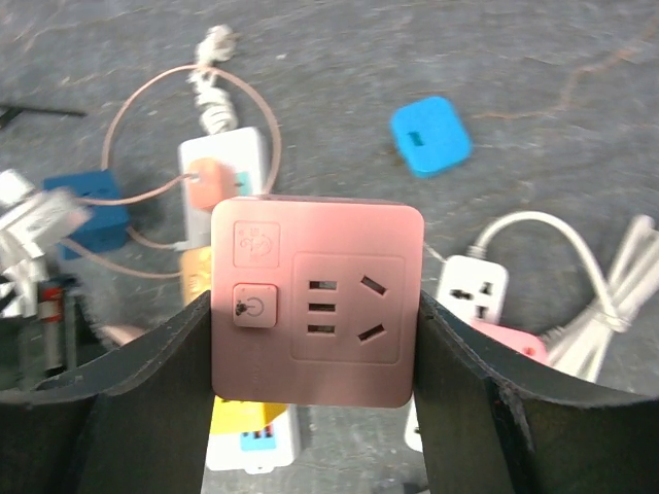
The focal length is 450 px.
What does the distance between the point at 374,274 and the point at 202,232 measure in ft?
1.022

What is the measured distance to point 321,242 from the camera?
0.122 meters

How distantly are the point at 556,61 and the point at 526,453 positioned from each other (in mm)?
427

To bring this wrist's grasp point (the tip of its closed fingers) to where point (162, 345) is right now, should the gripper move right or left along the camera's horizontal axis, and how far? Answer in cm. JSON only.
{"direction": "left", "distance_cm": 3.1}

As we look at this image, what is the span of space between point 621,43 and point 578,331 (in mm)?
257

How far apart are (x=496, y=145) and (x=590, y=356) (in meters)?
0.191

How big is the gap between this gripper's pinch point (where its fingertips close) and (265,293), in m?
0.030

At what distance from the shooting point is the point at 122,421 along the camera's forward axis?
7.1 centimetres

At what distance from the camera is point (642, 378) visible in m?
0.355

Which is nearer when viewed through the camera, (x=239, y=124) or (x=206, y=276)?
(x=206, y=276)

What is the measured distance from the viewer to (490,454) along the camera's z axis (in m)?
0.077

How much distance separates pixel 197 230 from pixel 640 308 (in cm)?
38.2

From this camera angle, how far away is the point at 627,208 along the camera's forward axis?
374 mm

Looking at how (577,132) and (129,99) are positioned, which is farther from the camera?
(129,99)

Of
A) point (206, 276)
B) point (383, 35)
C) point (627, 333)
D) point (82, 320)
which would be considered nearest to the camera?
point (82, 320)

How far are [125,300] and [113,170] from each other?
0.139 m

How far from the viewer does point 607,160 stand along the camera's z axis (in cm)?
38.2

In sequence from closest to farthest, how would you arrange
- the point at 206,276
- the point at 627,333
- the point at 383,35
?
the point at 206,276, the point at 627,333, the point at 383,35

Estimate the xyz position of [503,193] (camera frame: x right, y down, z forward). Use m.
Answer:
(0.152, -0.047, 0.393)

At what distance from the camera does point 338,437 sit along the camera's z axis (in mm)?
389

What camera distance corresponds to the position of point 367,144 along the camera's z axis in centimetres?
42.1

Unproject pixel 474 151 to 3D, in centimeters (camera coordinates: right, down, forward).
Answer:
(13.0, -8.6, 40.2)

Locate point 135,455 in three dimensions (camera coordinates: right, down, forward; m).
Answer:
(-0.034, 0.036, 0.076)

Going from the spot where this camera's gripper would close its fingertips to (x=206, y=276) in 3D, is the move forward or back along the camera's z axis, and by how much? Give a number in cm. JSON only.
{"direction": "forward", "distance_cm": 18.6}

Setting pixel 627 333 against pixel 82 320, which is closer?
pixel 82 320

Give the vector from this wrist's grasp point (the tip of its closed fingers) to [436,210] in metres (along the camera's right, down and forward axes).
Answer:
(0.100, -0.050, 0.252)

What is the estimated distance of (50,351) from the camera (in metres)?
0.252
